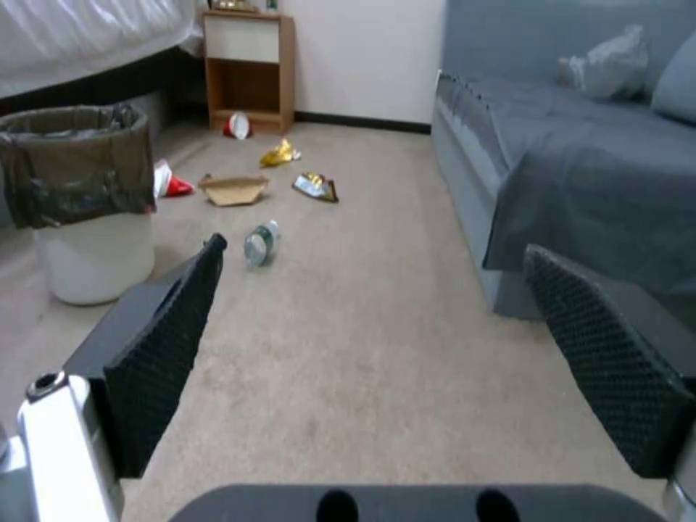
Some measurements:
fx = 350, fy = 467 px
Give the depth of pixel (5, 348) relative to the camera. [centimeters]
roughly 58.3 cm
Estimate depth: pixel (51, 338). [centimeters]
roughly 61.1 cm
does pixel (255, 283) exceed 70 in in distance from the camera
no
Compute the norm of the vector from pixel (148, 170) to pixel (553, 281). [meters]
roughly 0.777 m
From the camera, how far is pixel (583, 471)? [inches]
roughly 18.6 in
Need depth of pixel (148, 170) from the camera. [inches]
roughly 27.9 in
